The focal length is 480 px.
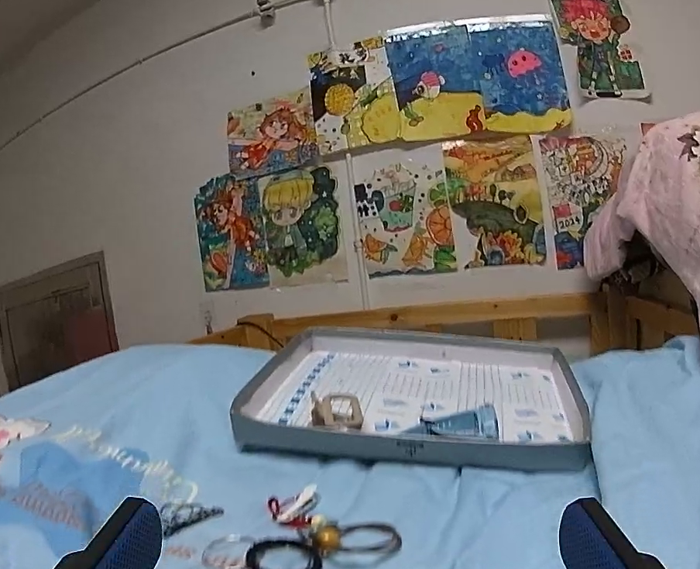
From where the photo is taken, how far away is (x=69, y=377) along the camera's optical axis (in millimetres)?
604

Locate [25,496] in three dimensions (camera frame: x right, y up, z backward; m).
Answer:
(-0.283, -0.168, -0.311)

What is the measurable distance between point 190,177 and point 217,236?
0.777ft

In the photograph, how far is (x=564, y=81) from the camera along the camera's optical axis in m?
1.17

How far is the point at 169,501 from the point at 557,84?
4.373ft

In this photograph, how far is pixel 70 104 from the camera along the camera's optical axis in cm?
169.7

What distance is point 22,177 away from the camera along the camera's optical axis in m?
1.82

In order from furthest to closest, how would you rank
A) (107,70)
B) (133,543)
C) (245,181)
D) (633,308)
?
(107,70) > (245,181) > (633,308) > (133,543)

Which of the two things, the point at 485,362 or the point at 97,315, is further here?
the point at 97,315

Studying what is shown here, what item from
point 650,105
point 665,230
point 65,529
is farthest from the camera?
point 650,105

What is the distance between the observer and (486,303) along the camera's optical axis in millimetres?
1235

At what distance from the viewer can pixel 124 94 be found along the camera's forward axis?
1599 mm

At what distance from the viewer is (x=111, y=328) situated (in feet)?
5.52

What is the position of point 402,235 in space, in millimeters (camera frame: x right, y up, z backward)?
(145, 139, -1331)

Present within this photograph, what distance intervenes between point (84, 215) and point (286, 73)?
3.181ft

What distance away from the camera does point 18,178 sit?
182.8 cm

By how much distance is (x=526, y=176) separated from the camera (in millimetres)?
1220

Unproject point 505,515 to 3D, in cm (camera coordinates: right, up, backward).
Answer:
(10.8, -15.5, -28.7)

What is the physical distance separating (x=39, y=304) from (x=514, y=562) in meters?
2.17

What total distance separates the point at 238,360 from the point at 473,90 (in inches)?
40.77

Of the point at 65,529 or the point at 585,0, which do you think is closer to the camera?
the point at 65,529

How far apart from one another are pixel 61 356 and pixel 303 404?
69.70 inches

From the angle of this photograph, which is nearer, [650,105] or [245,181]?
[650,105]
